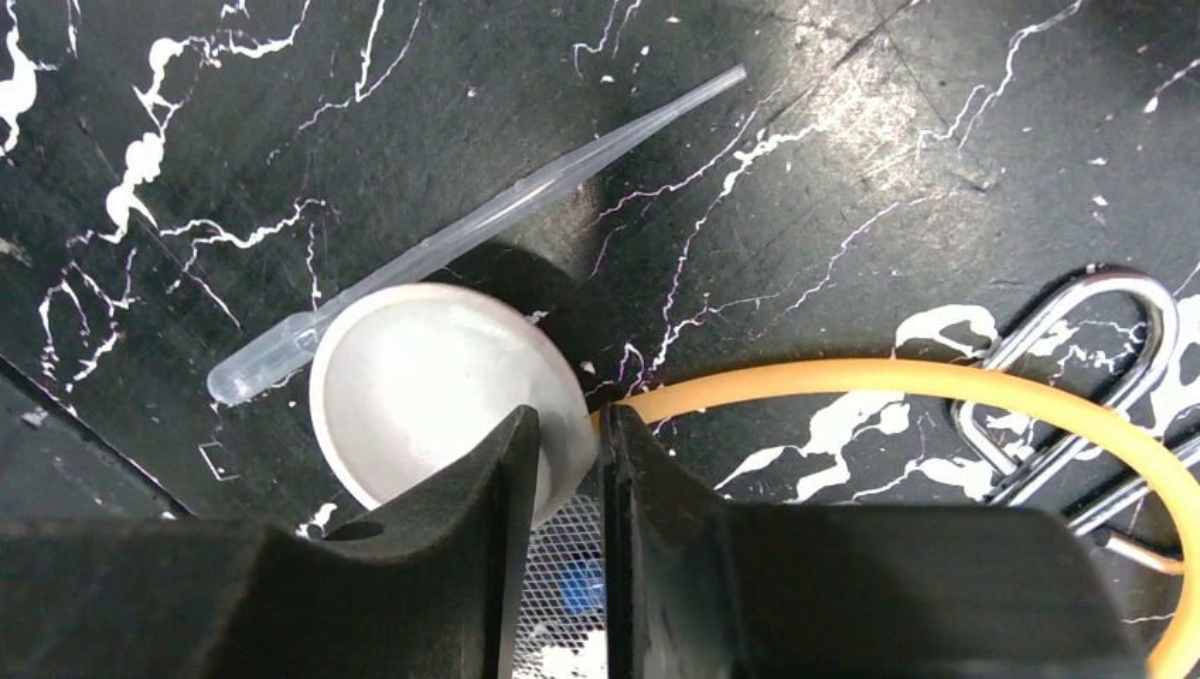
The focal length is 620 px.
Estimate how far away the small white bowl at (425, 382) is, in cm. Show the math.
Physical size ≈ 7.0 cm
Edge pixels: (310, 386), (588, 414)
Size in the image = √((588 − 310)² + (414 − 386)²) = 279 px
Depth = focal length × physical size / size in the image = 620 × 7.0 / 279 = 15.6 cm
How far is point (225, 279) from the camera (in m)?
0.159
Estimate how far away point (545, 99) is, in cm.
12.9
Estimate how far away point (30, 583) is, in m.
0.031
